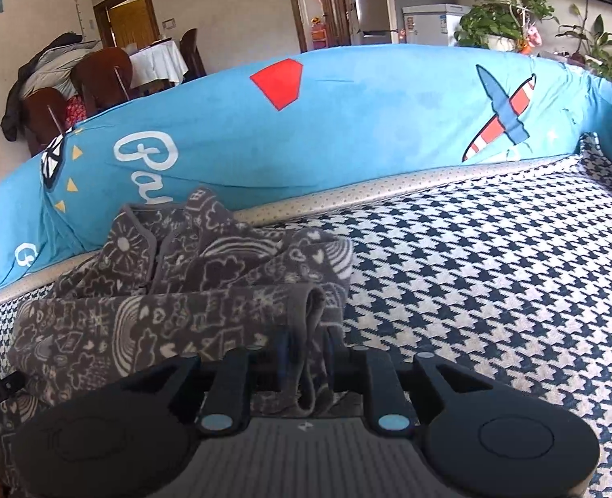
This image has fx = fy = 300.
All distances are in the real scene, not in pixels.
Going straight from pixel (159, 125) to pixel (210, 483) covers 36.1 cm.
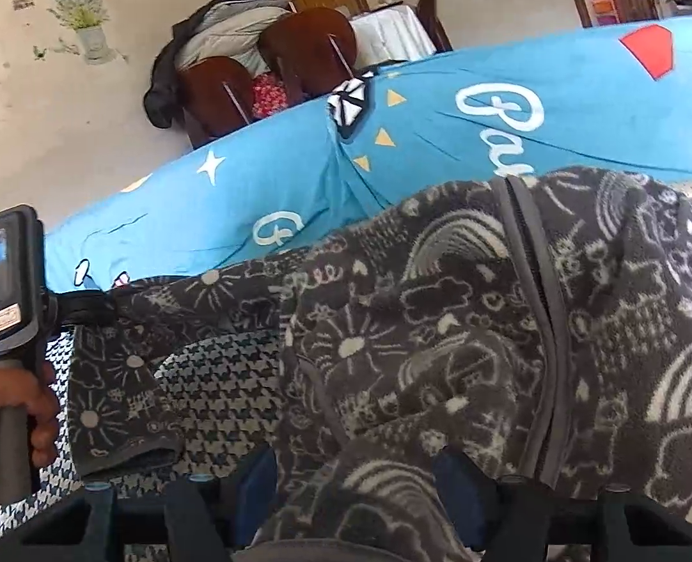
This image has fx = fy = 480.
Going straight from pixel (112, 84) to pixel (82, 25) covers 30.8 cm.
